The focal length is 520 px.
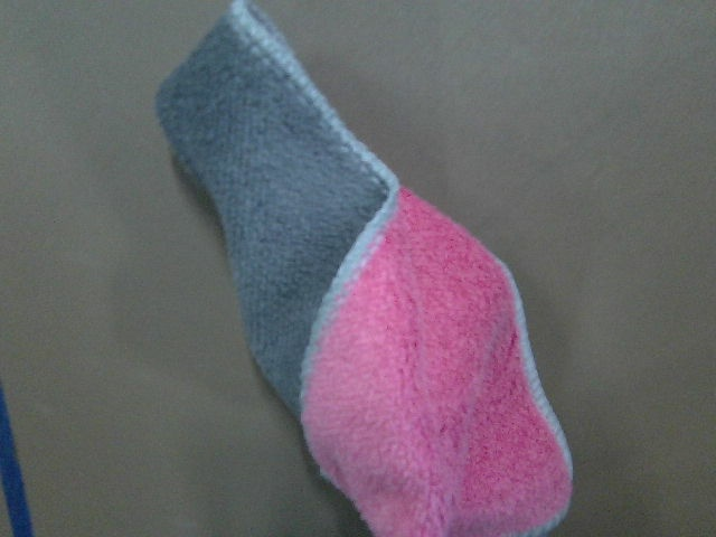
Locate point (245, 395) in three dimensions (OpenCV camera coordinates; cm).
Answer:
(-4.1, 4.7, 18.8)

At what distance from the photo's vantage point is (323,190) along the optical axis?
0.155 meters

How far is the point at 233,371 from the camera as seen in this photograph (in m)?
0.186

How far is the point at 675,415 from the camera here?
0.174 m

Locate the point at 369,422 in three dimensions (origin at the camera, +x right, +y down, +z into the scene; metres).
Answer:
(0.003, 0.041, 0.136)

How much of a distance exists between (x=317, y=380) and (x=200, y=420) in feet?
0.233

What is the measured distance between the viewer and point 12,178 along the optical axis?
0.587ft

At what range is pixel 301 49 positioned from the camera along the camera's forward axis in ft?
0.526

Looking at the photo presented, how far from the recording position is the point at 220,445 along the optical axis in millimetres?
194

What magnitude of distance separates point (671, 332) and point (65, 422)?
0.220 m

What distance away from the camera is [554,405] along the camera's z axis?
178mm

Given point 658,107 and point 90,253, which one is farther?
point 90,253

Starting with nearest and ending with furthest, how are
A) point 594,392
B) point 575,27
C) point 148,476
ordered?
1. point 575,27
2. point 594,392
3. point 148,476

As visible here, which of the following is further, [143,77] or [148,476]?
[148,476]

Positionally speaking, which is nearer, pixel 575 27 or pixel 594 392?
pixel 575 27

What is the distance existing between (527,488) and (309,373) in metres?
0.083

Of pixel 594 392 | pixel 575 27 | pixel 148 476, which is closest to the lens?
pixel 575 27

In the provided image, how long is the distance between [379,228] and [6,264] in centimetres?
13.9

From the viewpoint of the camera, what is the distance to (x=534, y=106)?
0.157 m

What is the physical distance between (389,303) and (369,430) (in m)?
0.034

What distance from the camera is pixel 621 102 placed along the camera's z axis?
15.5 cm

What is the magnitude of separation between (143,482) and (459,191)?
16.2 cm

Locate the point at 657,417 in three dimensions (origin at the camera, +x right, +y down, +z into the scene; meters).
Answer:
(0.101, 0.051, 0.175)
